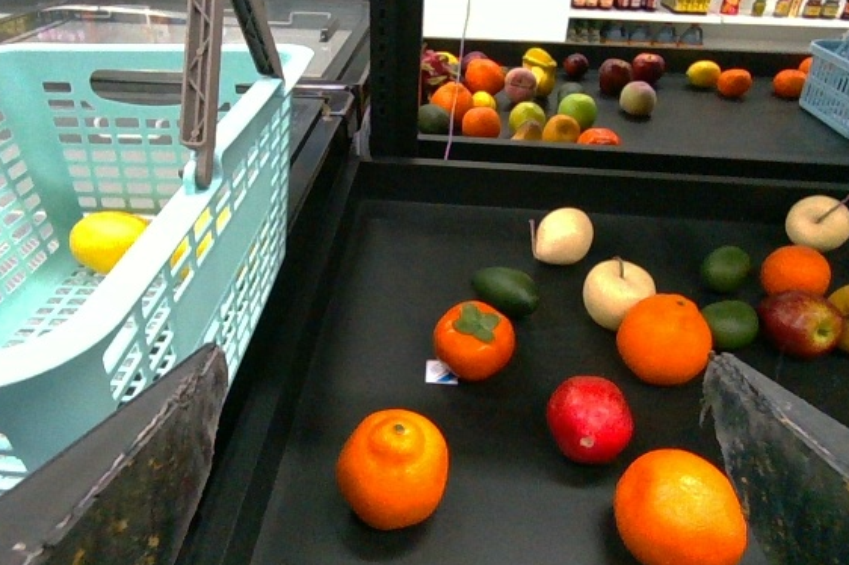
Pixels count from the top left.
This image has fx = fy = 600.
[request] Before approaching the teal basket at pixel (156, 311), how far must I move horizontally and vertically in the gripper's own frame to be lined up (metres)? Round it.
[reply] 0.12 metres to the left and 0.09 metres down
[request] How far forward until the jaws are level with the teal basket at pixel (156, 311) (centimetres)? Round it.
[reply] Approximately 14 centimetres
